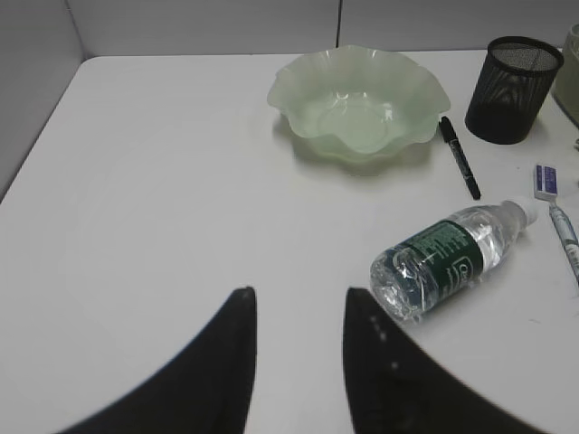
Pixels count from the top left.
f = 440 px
(1) What depth does the camera see the spot at pixel (64, 345) at in m?
Solution: 0.370
(2) Looking at this photo, what's the depth of the spot at pixel (286, 334) in m?
Solution: 0.376
(3) How much more remote from the camera is the spot at pixel (47, 217) than the spot at pixel (188, 396) in m?
Solution: 0.398
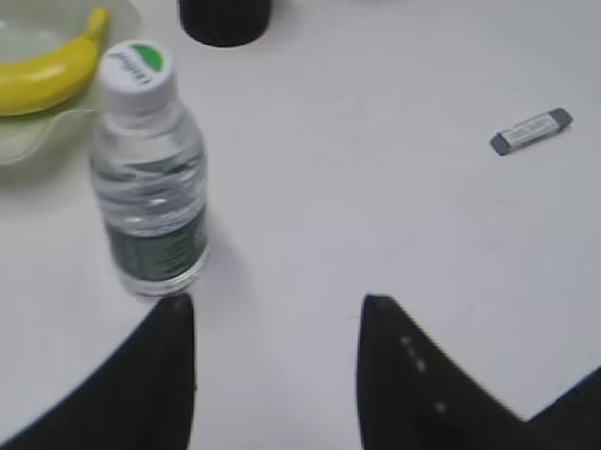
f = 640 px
(4) What depth does the camera see the spot at pixel (15, 385) at in m?
Solution: 0.352
(5) Looking at this photo, what's the depth of the spot at pixel (172, 35) in m?
Solution: 0.499
(6) How much more remote from the camera is the spot at pixel (350, 69) than the spot at pixel (528, 355) in m?
Solution: 0.103
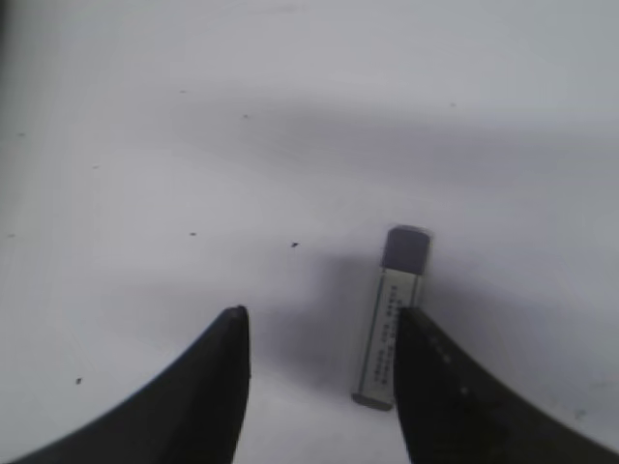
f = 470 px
(7) What depth does the camera see the spot at pixel (24, 140) at in m?
Solution: 0.206
(8) Looking at this photo, what's the depth of the spot at pixel (165, 238) in m?
Solution: 0.193
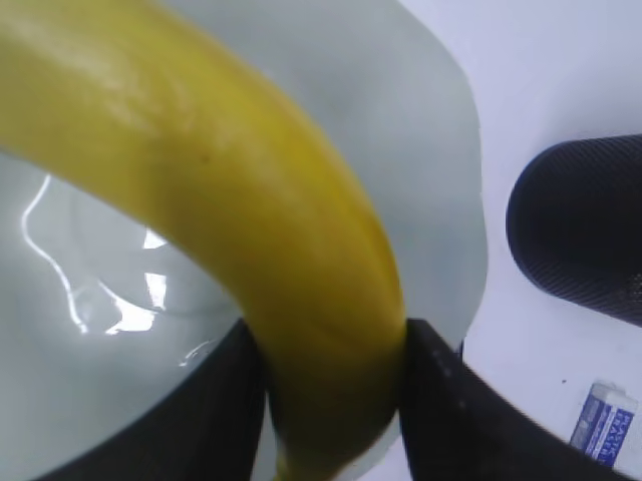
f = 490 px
(9) What depth does the camera see the spot at pixel (18, 134) at in m?
Solution: 0.076
(10) Looking at this photo, what's the depth of the spot at pixel (392, 298) in m?
Solution: 0.099
